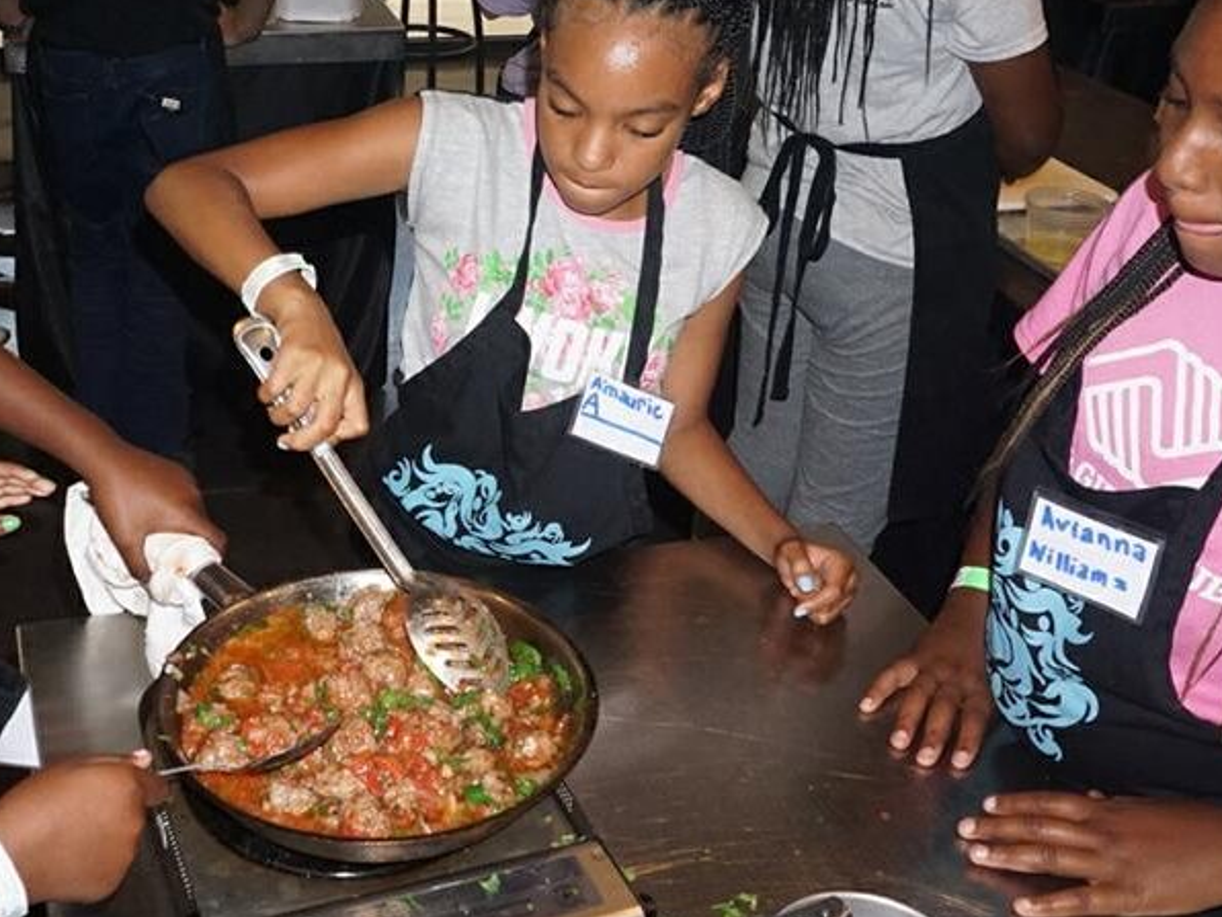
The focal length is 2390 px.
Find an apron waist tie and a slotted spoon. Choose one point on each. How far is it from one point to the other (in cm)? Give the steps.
Apron waist tie: pixel (804, 247), depth ≈ 234.2 cm
Slotted spoon: pixel (427, 595), depth ≈ 166.2 cm
Gap across the image ≈ 44.5 cm
Depth gap = 234.2 - 166.2 = 68.0 cm
Straight-line distance = √(gap across the image² + depth gap²) = √(44.5² + 68.0²) = 81.3 cm
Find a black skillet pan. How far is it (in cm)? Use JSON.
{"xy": [333, 593], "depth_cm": 168.1}
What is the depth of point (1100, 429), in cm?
163.4
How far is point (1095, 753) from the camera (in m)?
1.66
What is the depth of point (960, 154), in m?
2.32
